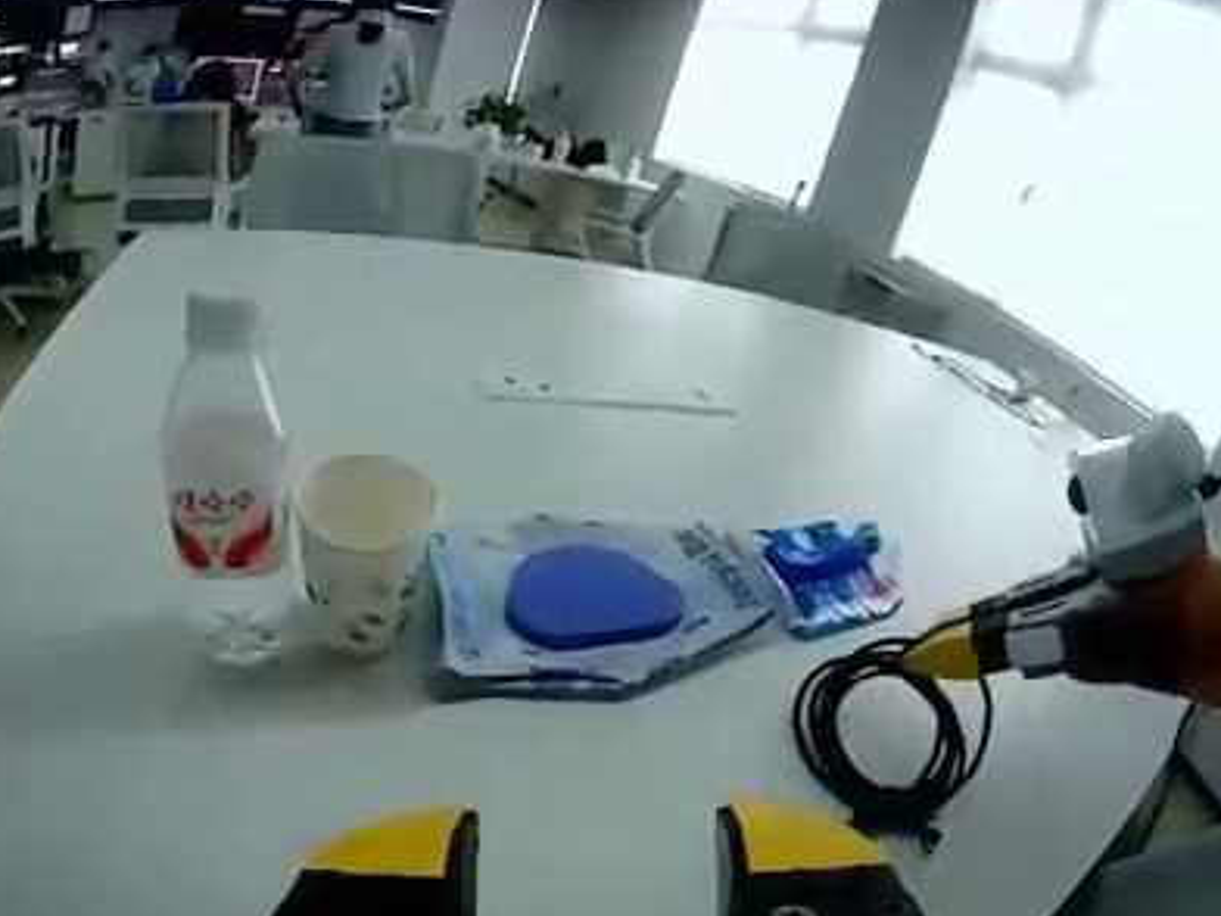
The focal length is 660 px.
Which way in the image should the cup be dragged so it ends up nearer the blue tissue packet near (833, 568), right or left? Return JSON. Answer: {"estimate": "right"}
Would the lens need a shorter focus distance for the blue tissue packet near (833, 568) than for the cup? Return JSON. Answer: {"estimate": "no"}
If the blue tissue packet near (833, 568) stays put and the cup is nudged so they separate, which way is the cup nudged, left or right, as the camera sees it? Return JSON. Answer: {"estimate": "left"}
